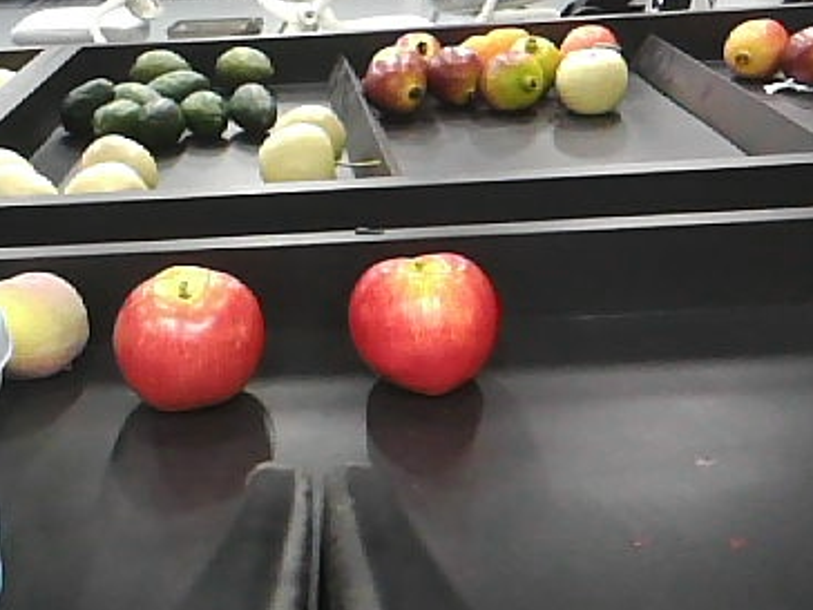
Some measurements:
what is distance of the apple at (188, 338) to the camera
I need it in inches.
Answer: 27.0 inches
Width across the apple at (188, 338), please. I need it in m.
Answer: 0.097 metres
